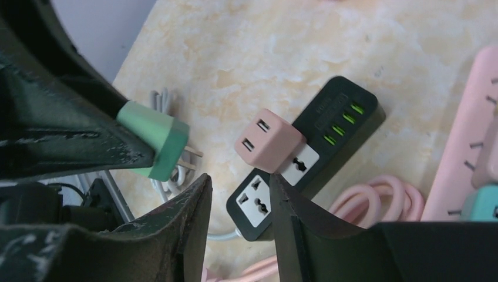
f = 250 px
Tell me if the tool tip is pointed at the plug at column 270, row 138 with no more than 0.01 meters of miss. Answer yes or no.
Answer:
no
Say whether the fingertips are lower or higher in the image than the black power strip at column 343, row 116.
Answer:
lower
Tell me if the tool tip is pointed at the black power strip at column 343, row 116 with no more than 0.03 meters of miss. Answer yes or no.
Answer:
no
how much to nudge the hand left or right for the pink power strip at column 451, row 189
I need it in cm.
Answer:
12.4 right
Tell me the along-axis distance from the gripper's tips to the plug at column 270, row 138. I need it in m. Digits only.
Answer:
0.037
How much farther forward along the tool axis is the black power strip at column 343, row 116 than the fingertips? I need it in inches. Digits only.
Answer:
2.5
